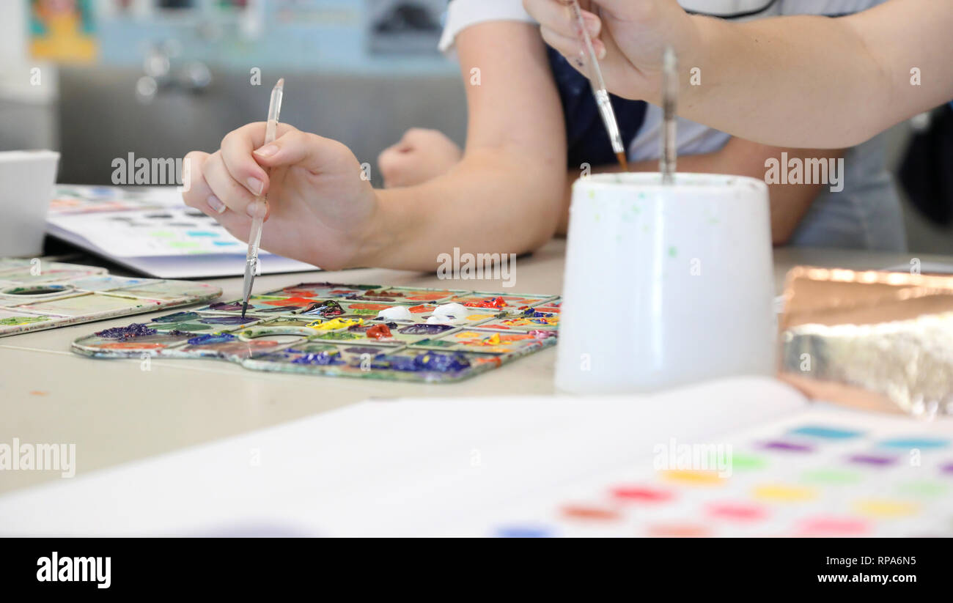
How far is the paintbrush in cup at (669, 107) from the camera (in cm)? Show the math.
Edge pixels: (671, 47), (667, 184)
True size ~ 7.1 cm
Size in pixels = sqrt((671 - 667)**2 + (184 - 47)**2) = 137 px
Focal length ~ 2220 px
Depth = focal length * true size / size in pixels = 2220 * 7.1 / 137 = 115.1 cm
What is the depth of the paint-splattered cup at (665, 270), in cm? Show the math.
Edge pixels: (562, 288), (775, 288)
True size ~ 11.1 cm
Size in pixels = 775 - 562 = 213 px
Depth = focal length * true size / size in pixels = 2220 * 11.1 / 213 = 115.7 cm
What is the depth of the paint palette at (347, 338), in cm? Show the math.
Edge pixels: (105, 329), (531, 353)
True size ~ 25.4 cm
Size in pixels = sqrt((531 - 105)**2 + (353 - 329)**2) = 427 px
Depth = focal length * true size / size in pixels = 2220 * 25.4 / 427 = 132.1 cm
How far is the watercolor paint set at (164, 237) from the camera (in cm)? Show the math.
Edge pixels: (47, 216), (315, 268)
True size ~ 20.2 cm
Size in pixels = sqrt((315 - 47)**2 + (268 - 216)**2) = 273 px
Depth = focal length * true size / size in pixels = 2220 * 20.2 / 273 = 164.3 cm
